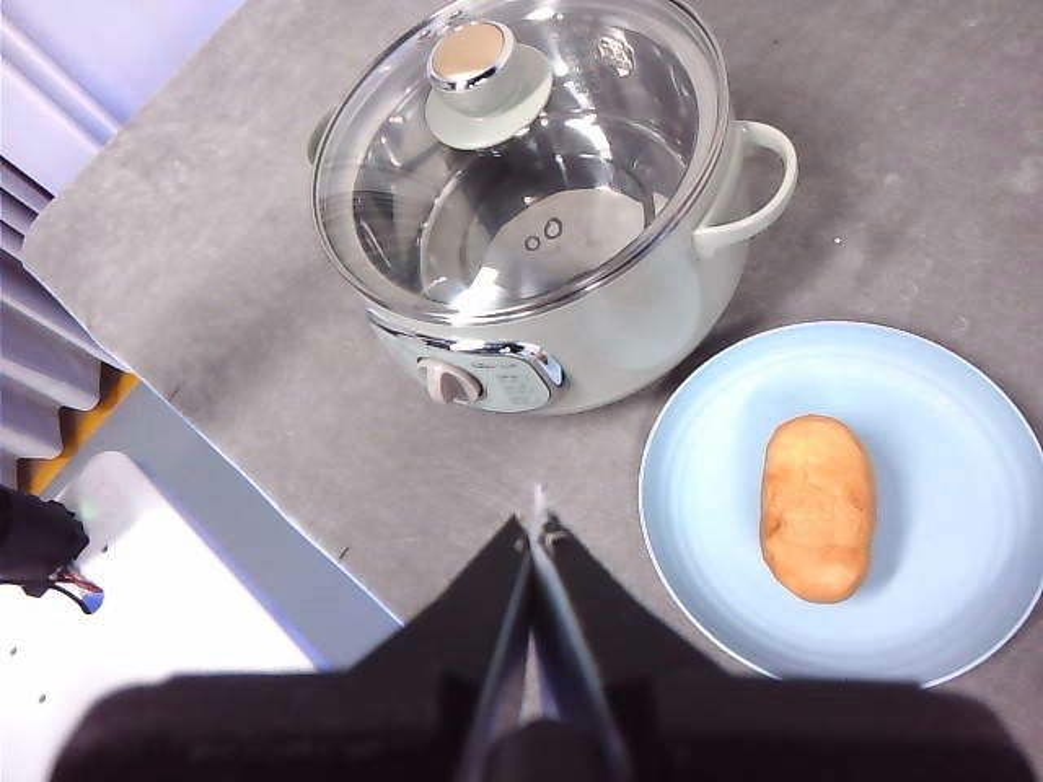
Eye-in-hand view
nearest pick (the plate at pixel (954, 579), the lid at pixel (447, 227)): plate
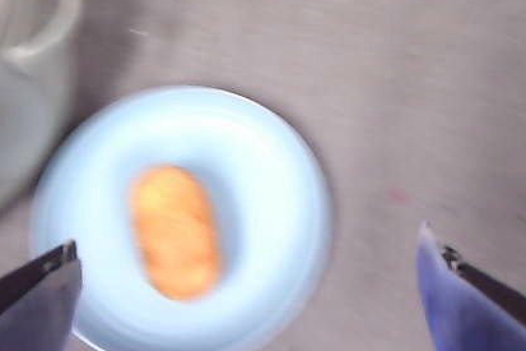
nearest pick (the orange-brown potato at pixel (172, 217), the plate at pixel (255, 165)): orange-brown potato
